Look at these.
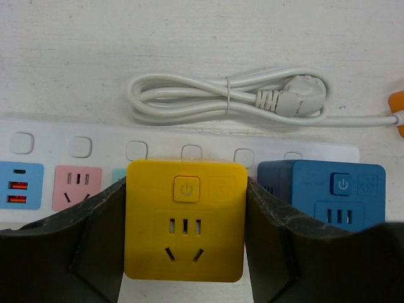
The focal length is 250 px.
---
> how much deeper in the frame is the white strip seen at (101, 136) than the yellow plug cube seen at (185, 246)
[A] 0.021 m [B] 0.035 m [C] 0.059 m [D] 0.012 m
[C]
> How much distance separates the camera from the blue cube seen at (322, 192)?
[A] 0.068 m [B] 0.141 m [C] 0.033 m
[B]
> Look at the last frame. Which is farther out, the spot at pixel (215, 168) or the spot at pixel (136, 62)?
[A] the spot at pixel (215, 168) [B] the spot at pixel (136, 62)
[B]
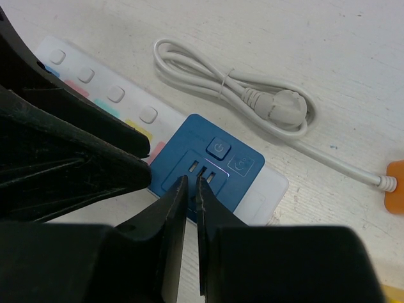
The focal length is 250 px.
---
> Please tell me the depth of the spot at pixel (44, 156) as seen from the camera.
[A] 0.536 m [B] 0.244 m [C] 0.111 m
[C]
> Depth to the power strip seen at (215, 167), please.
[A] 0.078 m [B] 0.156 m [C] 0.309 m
[B]
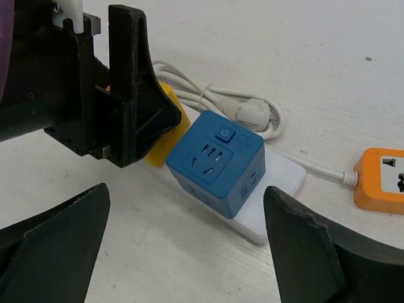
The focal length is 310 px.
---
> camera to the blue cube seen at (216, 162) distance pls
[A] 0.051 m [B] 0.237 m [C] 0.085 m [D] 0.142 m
[B]
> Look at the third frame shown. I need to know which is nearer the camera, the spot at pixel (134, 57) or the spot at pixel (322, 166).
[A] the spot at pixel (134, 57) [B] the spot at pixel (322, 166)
[A]
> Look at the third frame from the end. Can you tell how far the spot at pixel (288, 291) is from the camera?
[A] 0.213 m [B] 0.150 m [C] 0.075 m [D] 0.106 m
[C]
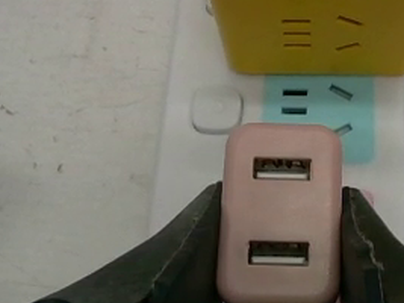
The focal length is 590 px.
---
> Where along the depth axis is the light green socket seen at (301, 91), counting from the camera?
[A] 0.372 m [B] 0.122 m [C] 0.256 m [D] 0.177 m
[D]
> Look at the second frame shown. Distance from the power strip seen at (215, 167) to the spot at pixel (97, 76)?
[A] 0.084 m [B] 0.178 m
[B]
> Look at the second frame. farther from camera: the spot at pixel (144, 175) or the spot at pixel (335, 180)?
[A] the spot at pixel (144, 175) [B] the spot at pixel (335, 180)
[B]
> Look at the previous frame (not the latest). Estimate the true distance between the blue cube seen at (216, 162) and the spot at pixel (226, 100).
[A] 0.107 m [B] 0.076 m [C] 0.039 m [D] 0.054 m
[A]
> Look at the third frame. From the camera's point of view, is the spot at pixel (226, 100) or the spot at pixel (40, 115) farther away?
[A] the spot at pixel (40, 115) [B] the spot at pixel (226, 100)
[B]
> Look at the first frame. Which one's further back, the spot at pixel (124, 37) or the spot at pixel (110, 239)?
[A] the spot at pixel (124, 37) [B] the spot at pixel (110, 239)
[A]
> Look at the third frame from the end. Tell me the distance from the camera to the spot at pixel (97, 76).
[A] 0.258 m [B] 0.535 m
[A]
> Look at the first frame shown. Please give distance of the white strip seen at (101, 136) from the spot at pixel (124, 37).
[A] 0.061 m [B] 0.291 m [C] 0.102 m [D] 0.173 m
[C]
